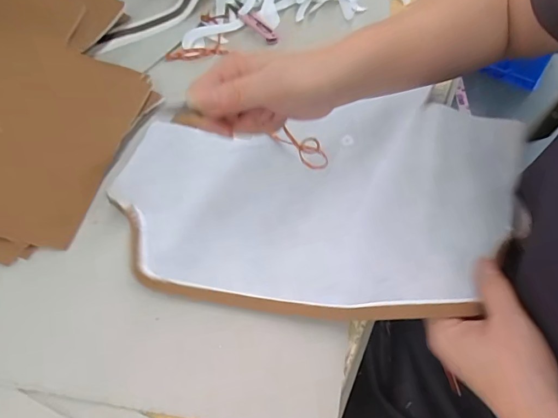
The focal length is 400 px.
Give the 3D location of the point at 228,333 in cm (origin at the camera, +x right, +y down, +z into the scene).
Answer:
(-3.8, 9.6, 31.7)

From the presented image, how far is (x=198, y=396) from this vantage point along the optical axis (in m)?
0.296

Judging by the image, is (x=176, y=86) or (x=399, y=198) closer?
(x=399, y=198)

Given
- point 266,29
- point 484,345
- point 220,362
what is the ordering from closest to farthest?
point 484,345 < point 220,362 < point 266,29

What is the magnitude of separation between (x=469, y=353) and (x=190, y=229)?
24.7 cm

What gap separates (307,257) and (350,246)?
0.121ft

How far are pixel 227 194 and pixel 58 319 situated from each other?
0.168m

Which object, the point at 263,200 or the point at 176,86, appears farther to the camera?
the point at 176,86

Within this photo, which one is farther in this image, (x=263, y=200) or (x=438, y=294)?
(x=263, y=200)

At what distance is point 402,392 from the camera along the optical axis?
400 mm

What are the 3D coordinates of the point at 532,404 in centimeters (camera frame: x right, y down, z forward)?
(14.6, 11.3, 21.4)

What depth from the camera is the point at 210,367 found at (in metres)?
0.306

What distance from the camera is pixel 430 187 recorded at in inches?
11.99

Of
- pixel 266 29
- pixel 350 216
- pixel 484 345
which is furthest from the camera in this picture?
pixel 266 29

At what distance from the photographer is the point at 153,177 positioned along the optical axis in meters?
0.406

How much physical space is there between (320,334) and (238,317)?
0.216ft

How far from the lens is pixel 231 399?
0.290m

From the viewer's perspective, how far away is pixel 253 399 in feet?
0.939

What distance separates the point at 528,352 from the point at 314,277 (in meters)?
0.156

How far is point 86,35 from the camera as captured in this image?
0.555 meters

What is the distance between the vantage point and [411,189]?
1.024 ft

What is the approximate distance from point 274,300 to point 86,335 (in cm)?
14.8

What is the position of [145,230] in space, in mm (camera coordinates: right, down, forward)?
(-116, 19, 372)
